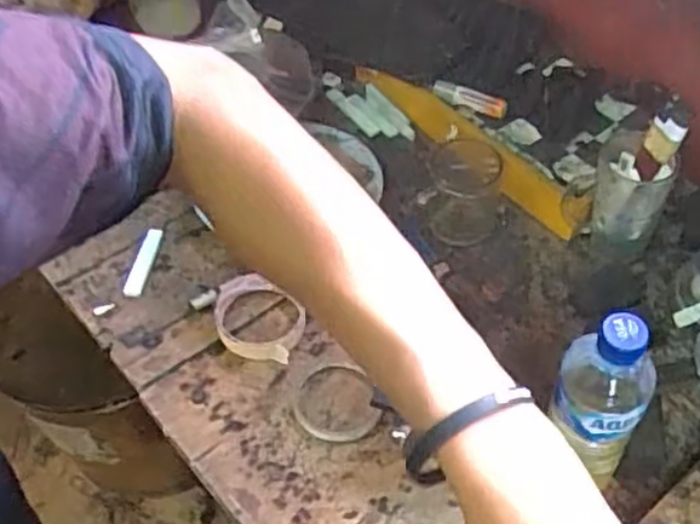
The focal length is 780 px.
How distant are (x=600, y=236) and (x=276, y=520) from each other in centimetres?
41.9

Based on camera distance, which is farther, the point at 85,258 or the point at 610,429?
the point at 85,258

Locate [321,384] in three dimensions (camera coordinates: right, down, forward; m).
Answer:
(-0.025, 0.114, 0.720)

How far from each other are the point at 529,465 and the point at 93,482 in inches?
53.19

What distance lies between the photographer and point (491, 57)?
101.6cm

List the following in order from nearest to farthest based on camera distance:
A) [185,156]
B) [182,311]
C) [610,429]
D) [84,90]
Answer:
[84,90], [185,156], [610,429], [182,311]

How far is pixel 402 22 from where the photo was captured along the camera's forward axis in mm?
1064

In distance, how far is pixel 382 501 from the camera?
646 millimetres

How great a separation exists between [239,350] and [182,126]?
0.405 meters

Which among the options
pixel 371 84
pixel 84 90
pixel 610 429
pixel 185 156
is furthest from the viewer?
pixel 371 84

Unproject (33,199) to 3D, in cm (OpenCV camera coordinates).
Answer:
(-12.3, -2.4, 32.8)

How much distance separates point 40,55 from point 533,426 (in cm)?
24.7

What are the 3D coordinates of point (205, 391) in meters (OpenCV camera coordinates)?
(-0.129, 0.120, 0.725)

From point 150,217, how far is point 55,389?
1.635 ft

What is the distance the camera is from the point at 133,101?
35.5 centimetres

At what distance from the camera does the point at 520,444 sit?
0.302 meters

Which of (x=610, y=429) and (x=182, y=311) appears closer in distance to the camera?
(x=610, y=429)

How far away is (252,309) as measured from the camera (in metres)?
0.776

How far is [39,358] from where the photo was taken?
122.5 centimetres

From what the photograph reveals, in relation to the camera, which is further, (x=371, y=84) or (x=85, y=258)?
(x=371, y=84)

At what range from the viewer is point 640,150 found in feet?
2.401

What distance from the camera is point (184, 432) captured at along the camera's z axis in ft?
2.281

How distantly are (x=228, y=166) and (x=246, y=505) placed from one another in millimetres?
385
